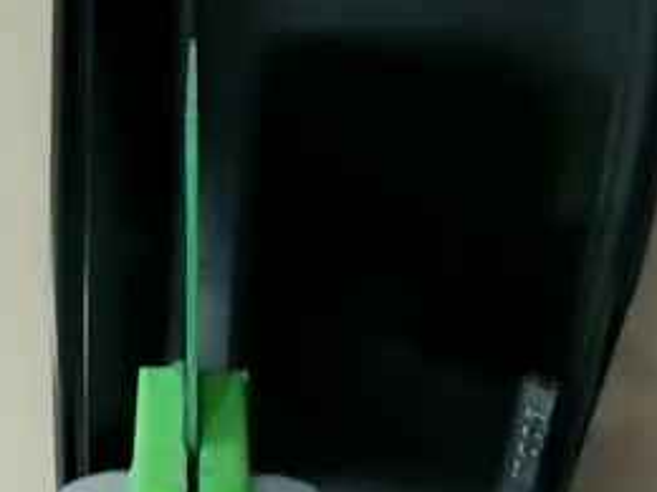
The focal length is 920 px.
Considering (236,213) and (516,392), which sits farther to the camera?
(236,213)

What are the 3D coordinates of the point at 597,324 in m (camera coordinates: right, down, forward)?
(0.037, 0.011, 0.120)

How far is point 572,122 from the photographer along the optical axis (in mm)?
149

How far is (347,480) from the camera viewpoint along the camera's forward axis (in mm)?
202

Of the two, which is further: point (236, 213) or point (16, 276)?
point (16, 276)

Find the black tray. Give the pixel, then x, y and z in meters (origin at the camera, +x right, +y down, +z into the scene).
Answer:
(632, 102), at (0.040, -0.018, 0.112)

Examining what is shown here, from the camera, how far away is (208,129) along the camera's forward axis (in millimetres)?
212

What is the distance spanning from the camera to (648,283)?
0.482 ft

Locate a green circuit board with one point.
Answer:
[195,230]

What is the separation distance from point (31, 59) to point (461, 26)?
0.157 metres

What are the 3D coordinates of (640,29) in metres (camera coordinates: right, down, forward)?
(0.041, -0.027, 0.109)

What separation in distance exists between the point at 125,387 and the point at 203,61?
0.086 metres

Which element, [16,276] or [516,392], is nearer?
[516,392]

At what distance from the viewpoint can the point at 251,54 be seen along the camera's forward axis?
198 mm

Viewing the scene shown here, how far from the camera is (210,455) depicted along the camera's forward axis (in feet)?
0.423

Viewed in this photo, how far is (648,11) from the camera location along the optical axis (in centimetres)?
10.8

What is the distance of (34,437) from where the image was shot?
0.308m

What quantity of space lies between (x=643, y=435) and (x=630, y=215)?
0.179 feet

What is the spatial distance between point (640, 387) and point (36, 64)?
200mm
